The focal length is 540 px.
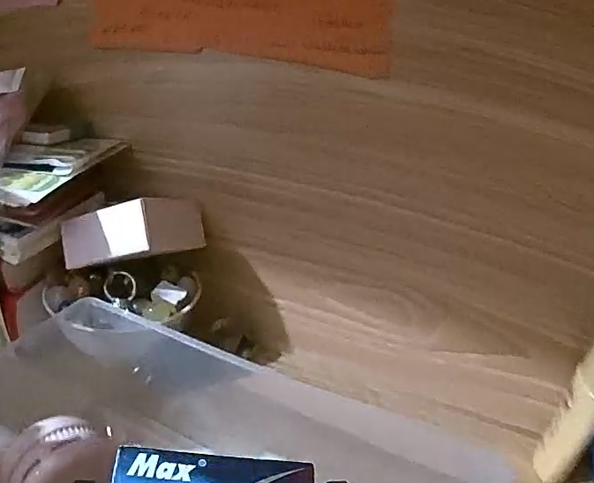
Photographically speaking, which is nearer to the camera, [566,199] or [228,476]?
[228,476]

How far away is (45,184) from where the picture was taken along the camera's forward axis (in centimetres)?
31.4

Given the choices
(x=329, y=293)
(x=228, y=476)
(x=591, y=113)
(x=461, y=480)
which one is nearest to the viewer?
(x=228, y=476)

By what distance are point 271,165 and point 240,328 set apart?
0.129 metres

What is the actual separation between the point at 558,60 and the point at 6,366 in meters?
0.347

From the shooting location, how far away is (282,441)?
27.3 cm

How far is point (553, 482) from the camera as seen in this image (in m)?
0.311

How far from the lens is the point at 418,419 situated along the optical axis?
36.6cm

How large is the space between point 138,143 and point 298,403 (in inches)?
8.96

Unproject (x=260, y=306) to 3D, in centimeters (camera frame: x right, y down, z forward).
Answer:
(-2.6, 4.8, 39.7)

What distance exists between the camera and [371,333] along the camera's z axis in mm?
376

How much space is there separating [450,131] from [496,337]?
0.136m

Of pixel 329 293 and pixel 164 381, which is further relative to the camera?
pixel 329 293

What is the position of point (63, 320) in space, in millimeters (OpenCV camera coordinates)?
(-133, 42, 290)

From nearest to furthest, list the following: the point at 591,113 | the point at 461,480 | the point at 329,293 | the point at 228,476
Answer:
the point at 228,476
the point at 461,480
the point at 591,113
the point at 329,293

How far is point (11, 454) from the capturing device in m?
0.206

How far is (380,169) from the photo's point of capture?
0.335 metres

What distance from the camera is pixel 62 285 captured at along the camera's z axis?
1.135ft

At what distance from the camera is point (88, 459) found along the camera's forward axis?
21.3 cm

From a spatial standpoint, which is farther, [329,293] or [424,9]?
[329,293]

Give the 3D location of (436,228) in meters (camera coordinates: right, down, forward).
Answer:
(0.087, -0.011, 0.336)

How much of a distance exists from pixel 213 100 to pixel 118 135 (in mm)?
82

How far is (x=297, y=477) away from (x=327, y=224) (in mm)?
253
